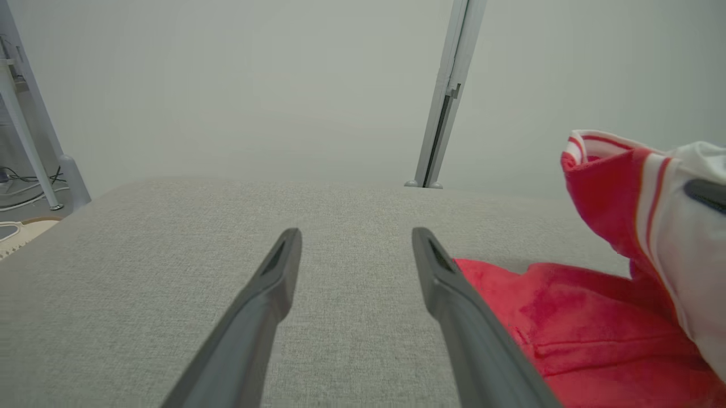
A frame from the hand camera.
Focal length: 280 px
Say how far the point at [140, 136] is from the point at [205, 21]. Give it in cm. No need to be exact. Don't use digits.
Thirty-three centimetres
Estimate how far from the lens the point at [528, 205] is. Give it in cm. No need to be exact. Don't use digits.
Forty-two centimetres
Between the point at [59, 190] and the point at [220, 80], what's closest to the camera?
The point at [220, 80]
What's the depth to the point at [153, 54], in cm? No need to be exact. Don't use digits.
Fifty-nine centimetres
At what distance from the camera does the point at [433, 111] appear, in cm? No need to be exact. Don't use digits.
Sixty-nine centimetres
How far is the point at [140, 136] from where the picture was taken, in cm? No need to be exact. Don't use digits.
Sixty-eight centimetres
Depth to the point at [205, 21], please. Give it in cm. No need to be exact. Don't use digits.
Fifty-seven centimetres
